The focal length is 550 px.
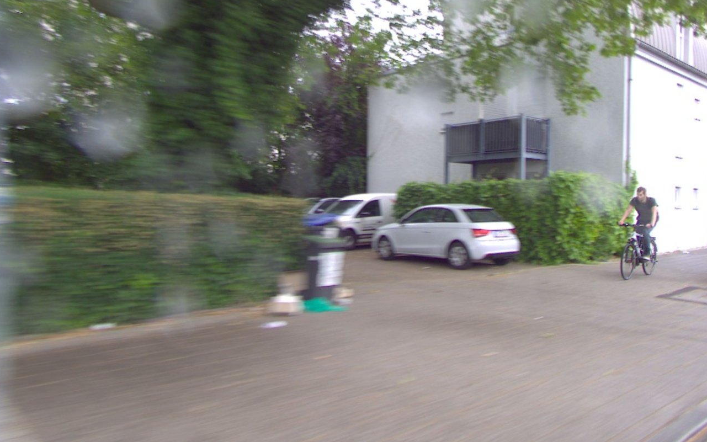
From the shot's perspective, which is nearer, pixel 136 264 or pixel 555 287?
pixel 136 264

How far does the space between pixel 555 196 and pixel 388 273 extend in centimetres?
468

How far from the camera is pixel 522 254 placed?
1350 centimetres

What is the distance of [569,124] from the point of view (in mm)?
15879

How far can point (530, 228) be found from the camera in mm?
13430

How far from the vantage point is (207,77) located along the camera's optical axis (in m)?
7.30

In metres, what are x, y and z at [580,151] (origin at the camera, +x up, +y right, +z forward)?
(1.92, 6.51, 15.64)

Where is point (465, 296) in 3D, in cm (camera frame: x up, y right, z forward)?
(-111, 171, 835)

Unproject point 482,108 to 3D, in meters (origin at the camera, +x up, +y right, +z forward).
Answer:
(3.61, 4.31, 18.24)

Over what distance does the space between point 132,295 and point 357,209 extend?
11572 millimetres

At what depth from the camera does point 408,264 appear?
1289 centimetres

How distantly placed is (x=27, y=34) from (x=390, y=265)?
11.2 m

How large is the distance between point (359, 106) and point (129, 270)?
17.9 metres

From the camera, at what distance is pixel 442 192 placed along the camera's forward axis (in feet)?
51.0

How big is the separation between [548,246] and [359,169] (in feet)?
34.6

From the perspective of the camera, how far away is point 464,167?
1880 cm

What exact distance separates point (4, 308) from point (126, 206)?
4.93 feet

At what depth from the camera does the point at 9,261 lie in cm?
528

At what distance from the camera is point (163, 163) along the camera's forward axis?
776 centimetres

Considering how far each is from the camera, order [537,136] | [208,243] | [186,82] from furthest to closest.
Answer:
1. [537,136]
2. [186,82]
3. [208,243]

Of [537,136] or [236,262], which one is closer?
[236,262]

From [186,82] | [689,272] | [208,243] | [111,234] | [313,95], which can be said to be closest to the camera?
[111,234]

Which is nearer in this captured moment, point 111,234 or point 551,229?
point 111,234
